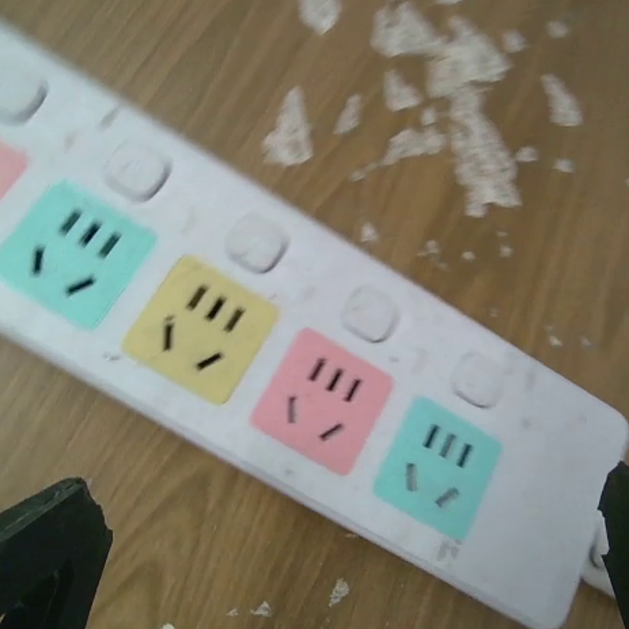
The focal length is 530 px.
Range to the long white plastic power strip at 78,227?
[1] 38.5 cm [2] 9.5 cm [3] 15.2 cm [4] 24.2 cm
3

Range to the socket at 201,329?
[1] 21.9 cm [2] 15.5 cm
2

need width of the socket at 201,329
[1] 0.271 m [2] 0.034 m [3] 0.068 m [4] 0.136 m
2

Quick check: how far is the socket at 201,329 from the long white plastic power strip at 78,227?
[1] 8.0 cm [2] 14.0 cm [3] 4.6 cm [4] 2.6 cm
3

